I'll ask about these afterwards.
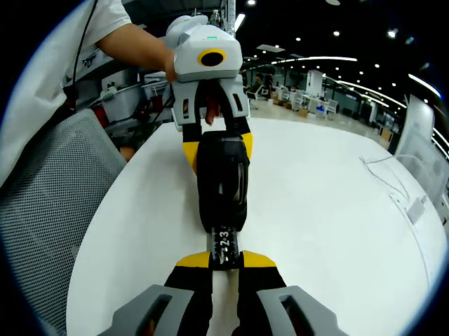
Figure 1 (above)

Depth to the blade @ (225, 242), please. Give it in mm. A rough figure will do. 120 mm.
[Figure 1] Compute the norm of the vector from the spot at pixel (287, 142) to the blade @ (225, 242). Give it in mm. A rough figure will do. 297 mm.
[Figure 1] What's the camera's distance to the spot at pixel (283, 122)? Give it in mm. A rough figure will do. 489 mm.
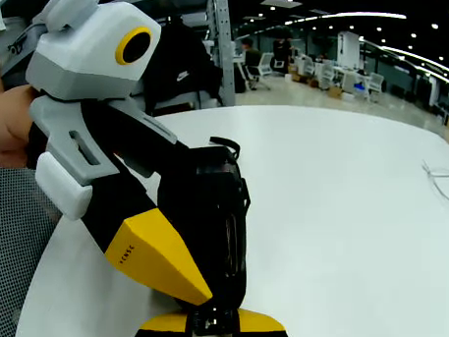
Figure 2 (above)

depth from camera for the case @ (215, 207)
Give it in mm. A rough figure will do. 97 mm.
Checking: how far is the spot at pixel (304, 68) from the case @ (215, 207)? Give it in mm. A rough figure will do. 4641 mm.
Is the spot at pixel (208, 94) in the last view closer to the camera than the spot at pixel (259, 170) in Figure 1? No.
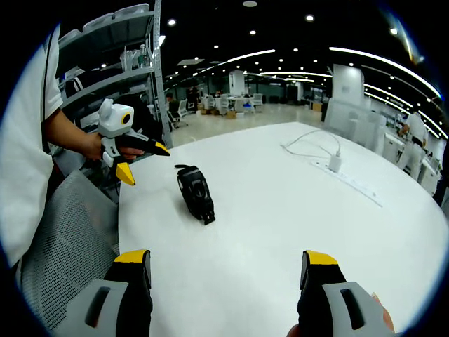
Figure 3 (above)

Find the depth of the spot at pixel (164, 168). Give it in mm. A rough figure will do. 459 mm.
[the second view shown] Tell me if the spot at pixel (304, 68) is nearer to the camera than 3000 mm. No.
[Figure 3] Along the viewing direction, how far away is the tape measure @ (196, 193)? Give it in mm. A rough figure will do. 257 mm.
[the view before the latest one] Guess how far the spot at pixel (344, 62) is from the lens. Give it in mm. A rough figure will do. 3719 mm.
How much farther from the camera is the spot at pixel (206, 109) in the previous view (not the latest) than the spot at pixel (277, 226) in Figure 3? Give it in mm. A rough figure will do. 236 mm.
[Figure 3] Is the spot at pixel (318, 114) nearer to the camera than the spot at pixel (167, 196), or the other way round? The spot at pixel (167, 196).
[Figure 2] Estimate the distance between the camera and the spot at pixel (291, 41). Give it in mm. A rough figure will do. 4287 mm.
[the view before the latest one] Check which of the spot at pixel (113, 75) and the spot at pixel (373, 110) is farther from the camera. The spot at pixel (373, 110).
